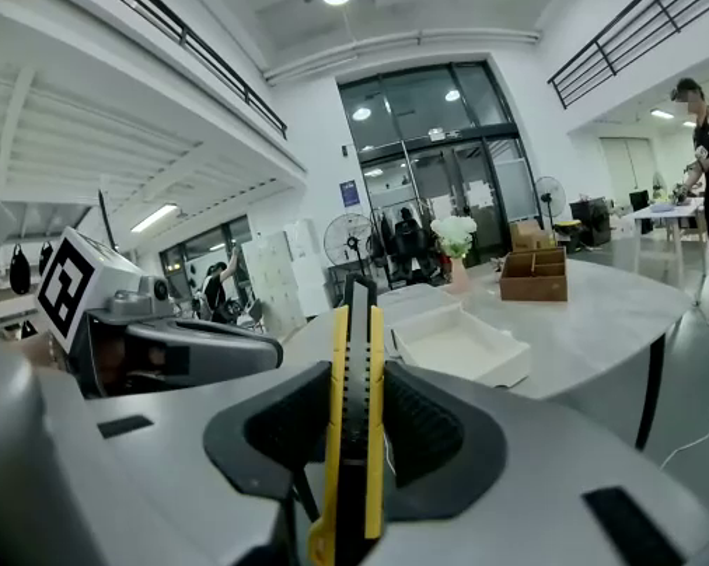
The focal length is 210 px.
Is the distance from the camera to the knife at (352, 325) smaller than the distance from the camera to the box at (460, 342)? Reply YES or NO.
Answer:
YES
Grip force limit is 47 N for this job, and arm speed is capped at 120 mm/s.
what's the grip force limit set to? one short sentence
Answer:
The grip force limit is 47 N.
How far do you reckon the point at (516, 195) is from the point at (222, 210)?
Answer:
20.5 ft
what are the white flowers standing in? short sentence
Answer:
The white flowers are in a pink vase on the table.
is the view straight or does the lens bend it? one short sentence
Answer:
The lens bends it, with a strong wide-angle distortion.
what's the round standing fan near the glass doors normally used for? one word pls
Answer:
Cooling
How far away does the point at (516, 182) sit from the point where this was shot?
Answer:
11.2 ft
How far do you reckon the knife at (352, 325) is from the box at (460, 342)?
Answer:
1.4 ft
